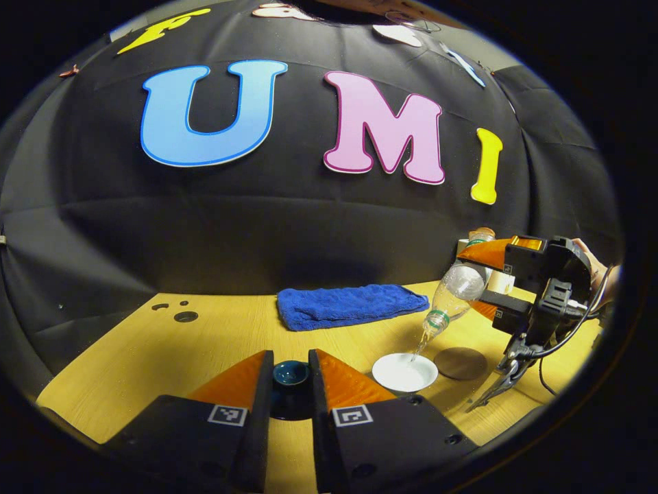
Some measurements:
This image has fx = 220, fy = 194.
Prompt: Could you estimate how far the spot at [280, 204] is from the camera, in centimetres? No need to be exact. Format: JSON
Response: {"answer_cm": 44}

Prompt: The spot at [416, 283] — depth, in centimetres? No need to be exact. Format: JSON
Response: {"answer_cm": 65}

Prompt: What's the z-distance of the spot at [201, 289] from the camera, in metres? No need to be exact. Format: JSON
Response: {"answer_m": 0.48}

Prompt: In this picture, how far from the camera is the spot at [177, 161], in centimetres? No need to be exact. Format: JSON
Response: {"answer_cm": 32}

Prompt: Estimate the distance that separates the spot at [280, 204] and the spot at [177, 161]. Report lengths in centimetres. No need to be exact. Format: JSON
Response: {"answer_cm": 24}

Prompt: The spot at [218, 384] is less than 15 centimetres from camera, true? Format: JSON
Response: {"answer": true}

